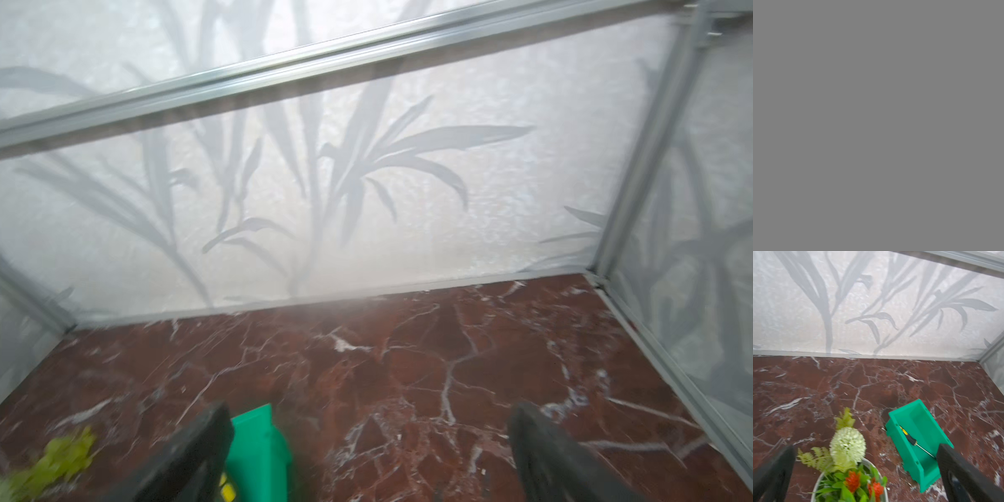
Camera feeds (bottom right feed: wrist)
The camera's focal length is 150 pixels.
Q1. How far do the fingertips need to slide left or right to match up with the bin near column 895, row 434?
A1. 87 mm right

Q2. How far away along the pointing direction is the bin near column 895, row 434 from the gripper fingertips?
A2. 231 mm

